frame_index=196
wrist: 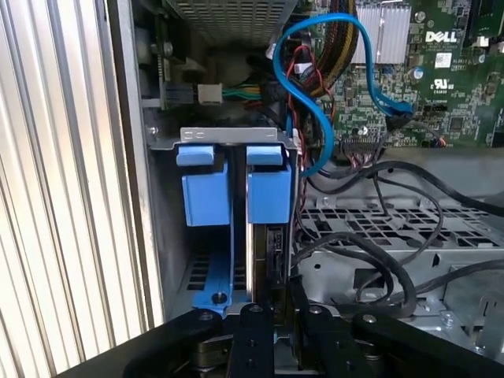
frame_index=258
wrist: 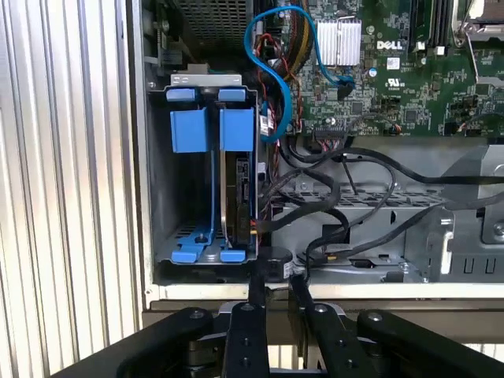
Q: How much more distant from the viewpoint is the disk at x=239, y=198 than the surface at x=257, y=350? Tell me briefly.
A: 12.6 cm, approximately.
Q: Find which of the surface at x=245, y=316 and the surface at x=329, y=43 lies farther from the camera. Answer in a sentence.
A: The surface at x=329, y=43 is the farther one.
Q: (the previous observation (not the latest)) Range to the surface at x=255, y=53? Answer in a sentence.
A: The camera is 25.0 cm from the surface at x=255, y=53.
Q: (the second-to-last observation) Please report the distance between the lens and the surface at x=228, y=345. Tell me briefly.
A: Estimated at 9.8 cm.
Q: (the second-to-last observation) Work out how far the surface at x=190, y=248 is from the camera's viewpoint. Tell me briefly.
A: 25.0 cm from the camera.
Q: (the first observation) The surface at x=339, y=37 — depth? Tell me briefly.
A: Around 19.6 cm.
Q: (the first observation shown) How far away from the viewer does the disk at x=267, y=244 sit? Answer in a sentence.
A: I'd estimate 16.5 cm.
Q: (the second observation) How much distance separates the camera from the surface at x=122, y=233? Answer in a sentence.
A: The camera is 36.5 cm from the surface at x=122, y=233.
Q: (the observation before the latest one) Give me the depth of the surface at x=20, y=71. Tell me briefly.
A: About 27.3 cm from the camera.
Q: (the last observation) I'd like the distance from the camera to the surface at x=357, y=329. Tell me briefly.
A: Around 10.0 cm.
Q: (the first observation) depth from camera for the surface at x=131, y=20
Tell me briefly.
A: 11.6 cm or so.
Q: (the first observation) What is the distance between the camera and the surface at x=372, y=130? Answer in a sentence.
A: That's 27.9 cm.
